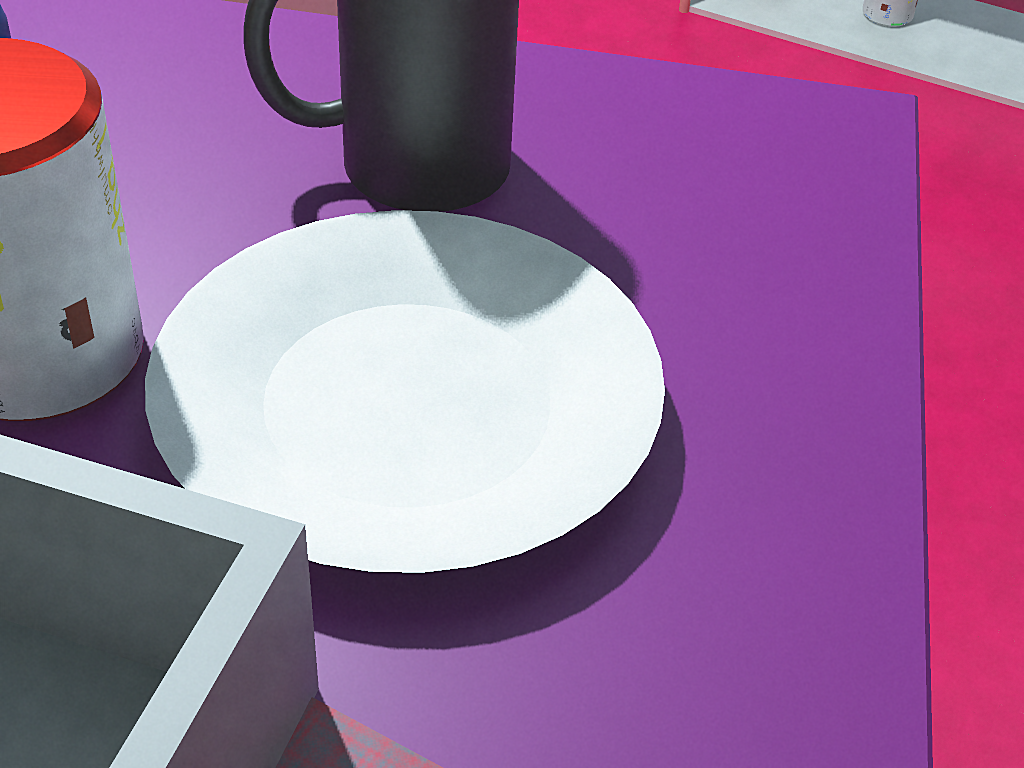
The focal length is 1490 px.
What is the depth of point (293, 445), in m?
0.503
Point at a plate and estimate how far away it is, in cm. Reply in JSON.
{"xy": [407, 388], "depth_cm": 52.5}
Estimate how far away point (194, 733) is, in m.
0.347
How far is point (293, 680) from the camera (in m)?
0.413
